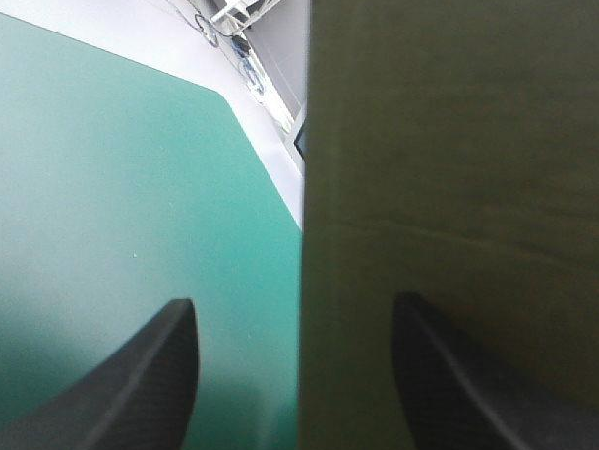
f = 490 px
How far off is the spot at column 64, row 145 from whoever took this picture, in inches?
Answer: About 16.6 inches
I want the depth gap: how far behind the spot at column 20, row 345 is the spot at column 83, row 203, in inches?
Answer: About 4.3 inches
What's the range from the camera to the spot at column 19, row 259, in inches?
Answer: About 12.8 inches
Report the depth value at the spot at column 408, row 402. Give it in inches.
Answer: About 4.3 inches
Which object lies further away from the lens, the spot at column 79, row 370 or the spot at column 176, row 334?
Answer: The spot at column 79, row 370
